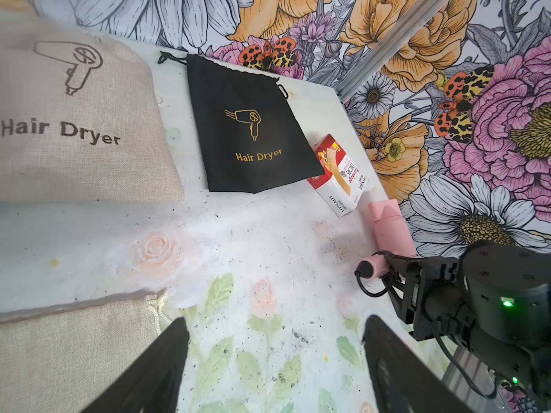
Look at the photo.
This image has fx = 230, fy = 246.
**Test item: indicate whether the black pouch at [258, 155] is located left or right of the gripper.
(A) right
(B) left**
B

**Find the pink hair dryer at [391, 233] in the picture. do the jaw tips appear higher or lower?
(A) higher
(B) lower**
B

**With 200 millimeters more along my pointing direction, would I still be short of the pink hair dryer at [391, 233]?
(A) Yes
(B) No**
A

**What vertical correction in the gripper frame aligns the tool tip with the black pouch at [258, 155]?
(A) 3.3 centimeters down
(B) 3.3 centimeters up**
A

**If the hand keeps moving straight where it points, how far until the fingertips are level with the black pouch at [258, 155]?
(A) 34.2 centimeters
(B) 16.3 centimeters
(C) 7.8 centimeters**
A

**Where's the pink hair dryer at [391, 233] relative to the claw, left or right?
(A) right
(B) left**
A

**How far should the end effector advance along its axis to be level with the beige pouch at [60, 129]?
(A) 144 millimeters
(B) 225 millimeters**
A

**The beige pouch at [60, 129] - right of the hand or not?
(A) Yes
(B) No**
B

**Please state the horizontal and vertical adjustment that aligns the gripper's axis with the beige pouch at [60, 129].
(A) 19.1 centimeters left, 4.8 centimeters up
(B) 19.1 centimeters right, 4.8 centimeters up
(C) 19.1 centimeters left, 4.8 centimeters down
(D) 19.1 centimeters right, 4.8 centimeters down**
A

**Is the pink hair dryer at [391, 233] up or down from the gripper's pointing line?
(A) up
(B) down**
B

